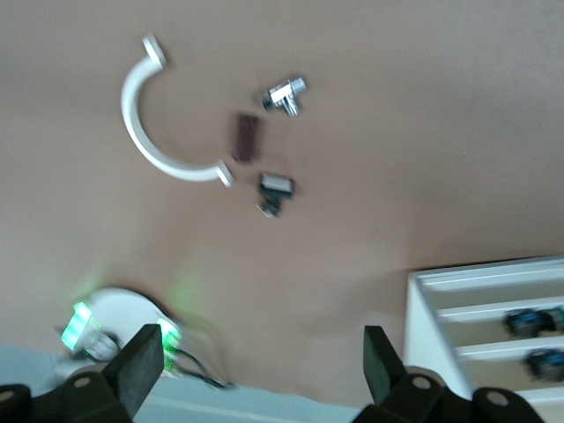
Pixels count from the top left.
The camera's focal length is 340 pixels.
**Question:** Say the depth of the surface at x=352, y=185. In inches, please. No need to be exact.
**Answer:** In this image, the depth of the surface at x=352, y=185 is roughly 20 inches.

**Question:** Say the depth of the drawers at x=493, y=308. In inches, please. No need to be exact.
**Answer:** In this image, the depth of the drawers at x=493, y=308 is roughly 20 inches.

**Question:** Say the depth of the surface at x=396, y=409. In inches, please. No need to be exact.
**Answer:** In this image, the depth of the surface at x=396, y=409 is roughly 3 inches.

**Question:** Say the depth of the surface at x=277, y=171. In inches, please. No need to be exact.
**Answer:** In this image, the depth of the surface at x=277, y=171 is roughly 20 inches.

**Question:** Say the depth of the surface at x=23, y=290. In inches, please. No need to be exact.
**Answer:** In this image, the depth of the surface at x=23, y=290 is roughly 25 inches.

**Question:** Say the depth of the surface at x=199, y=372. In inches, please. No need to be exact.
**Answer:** In this image, the depth of the surface at x=199, y=372 is roughly 30 inches.

